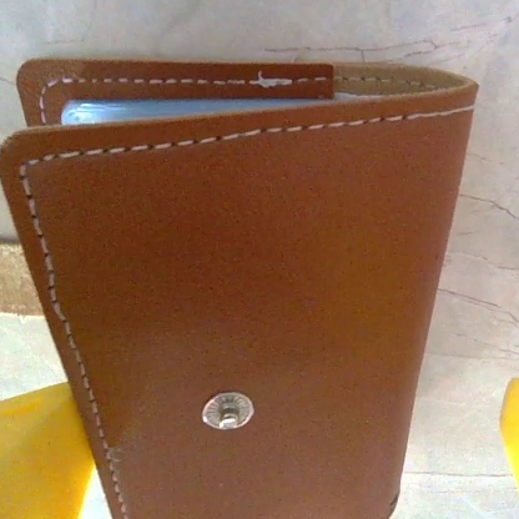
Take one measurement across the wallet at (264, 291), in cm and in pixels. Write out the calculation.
Physical size ≈ 6.4 cm
Edges: (35, 288), (435, 294)
Size in the image = √((435 - 35)² + (294 - 288)²) = 400 px
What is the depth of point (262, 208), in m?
0.070
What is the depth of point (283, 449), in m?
0.095
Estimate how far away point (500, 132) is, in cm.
9.6
